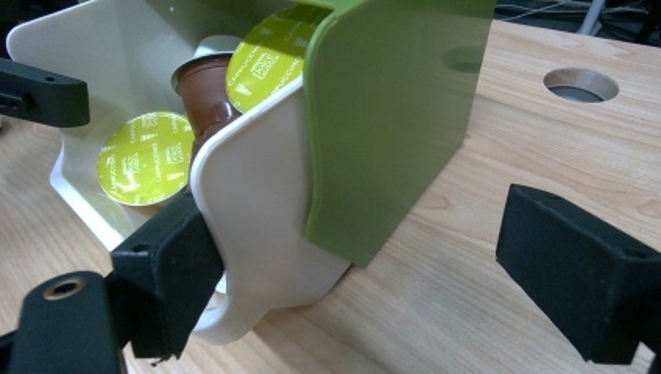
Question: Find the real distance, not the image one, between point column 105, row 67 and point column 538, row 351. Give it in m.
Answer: 0.241 m

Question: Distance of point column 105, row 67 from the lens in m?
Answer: 0.170 m

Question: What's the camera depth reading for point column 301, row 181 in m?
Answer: 0.094 m

